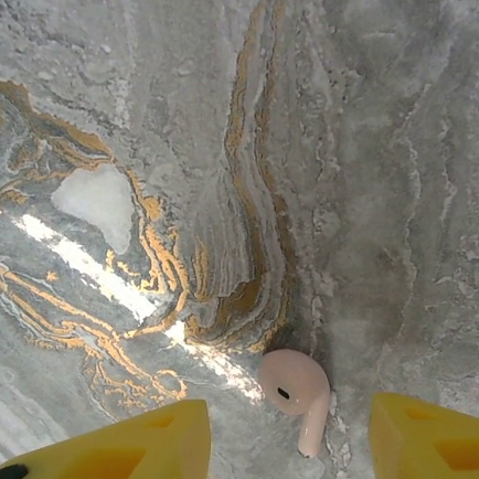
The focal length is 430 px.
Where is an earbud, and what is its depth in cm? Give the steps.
Location: (294, 381)
Edges: (281, 410), (328, 382)
Apparent span = √((328 - 281)² + (410 - 382)²) = 55 px
Real span ≈ 1.4 cm
Depth = focal length × real span / apparent span = 430 × 1.4 / 55 = 10.9 cm
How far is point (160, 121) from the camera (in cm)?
9.6
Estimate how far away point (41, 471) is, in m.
0.06
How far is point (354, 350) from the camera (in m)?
0.11
